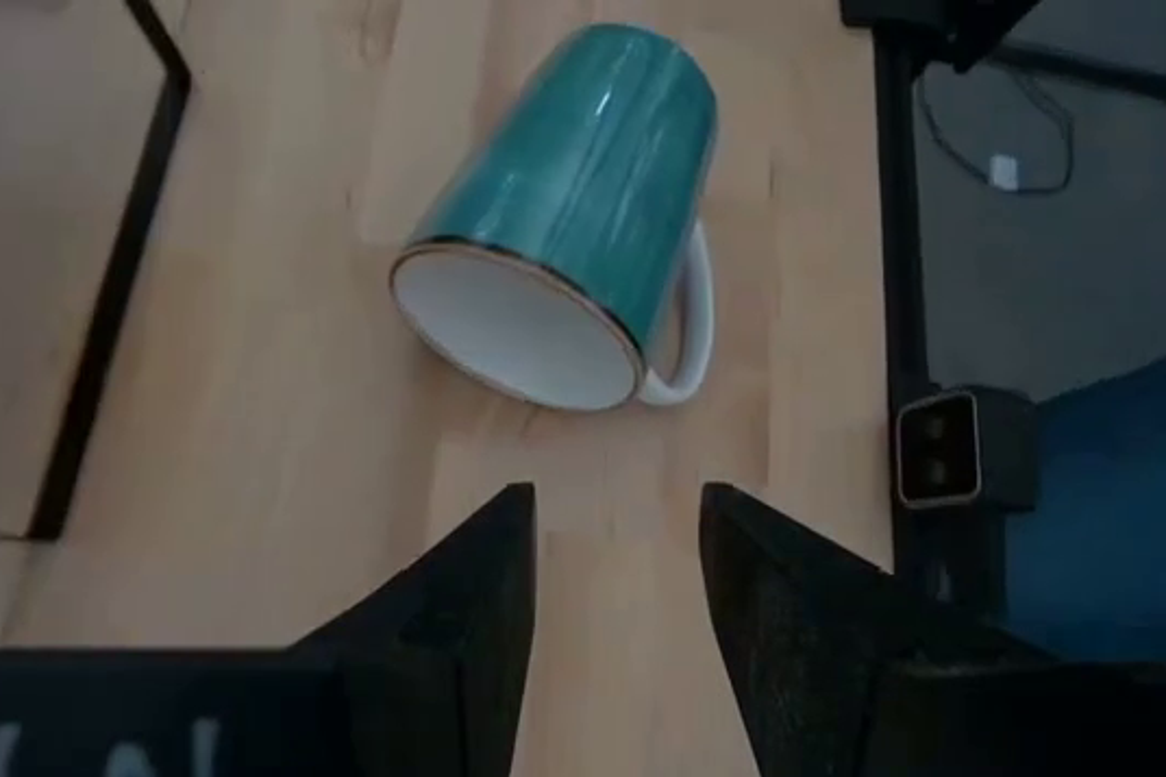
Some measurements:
deeper object, the teal mug vs the handle: handle
the teal mug width (real) (inches): 3.7
longest side of the teal mug (inches): 5.3
